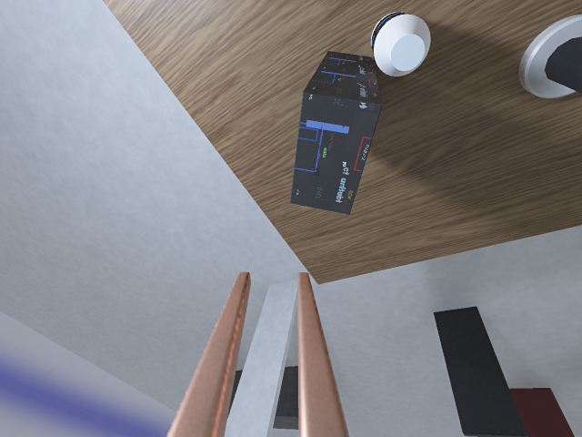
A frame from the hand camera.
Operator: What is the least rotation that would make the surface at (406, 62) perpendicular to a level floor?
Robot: approximately 90 deg
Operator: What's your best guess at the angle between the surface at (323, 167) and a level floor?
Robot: approximately 0 deg
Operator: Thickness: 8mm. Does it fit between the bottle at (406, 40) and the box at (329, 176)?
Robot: no
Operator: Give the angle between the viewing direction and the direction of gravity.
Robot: approximately 40 deg
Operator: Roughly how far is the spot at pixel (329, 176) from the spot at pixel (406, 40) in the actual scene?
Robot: approximately 145mm
